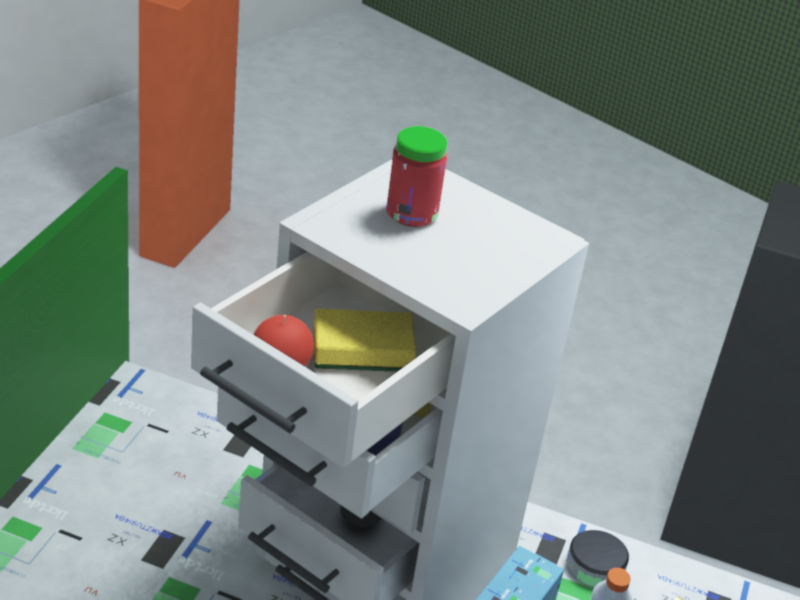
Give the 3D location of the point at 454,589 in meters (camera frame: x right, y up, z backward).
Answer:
(0.071, -0.375, -1.773)

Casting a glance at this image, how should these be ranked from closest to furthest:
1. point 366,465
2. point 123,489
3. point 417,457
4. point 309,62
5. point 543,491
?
point 366,465 → point 417,457 → point 123,489 → point 543,491 → point 309,62

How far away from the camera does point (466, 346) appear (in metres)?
1.45

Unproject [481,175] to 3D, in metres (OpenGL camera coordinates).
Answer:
(0.269, 0.410, -4.508)

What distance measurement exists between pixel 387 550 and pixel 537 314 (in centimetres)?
39.4

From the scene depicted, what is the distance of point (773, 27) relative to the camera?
4300 mm

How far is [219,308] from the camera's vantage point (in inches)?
58.17

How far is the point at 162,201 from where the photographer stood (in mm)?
3789

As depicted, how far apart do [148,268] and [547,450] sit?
1.26 m

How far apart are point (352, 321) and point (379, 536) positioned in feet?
1.18

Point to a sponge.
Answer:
(363, 340)

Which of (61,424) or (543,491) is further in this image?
(543,491)

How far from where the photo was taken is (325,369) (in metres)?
1.52

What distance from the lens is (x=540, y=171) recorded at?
457.0 cm

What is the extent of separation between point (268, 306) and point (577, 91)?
139.14 inches

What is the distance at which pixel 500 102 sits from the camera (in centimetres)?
492.4

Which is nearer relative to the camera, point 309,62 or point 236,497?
point 236,497

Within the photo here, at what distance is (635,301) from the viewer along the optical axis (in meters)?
4.04
